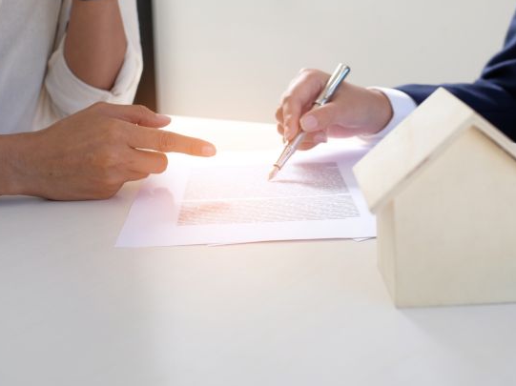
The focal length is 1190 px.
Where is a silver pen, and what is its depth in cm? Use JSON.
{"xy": [318, 103], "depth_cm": 122.1}
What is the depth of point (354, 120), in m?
1.25
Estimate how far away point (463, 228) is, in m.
0.84
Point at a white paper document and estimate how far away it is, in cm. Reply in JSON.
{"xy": [251, 199], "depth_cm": 105.8}
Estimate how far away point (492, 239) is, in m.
0.84
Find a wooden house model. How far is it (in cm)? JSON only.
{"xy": [457, 209], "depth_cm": 83.9}
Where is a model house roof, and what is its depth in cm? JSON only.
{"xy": [432, 146], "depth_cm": 83.0}
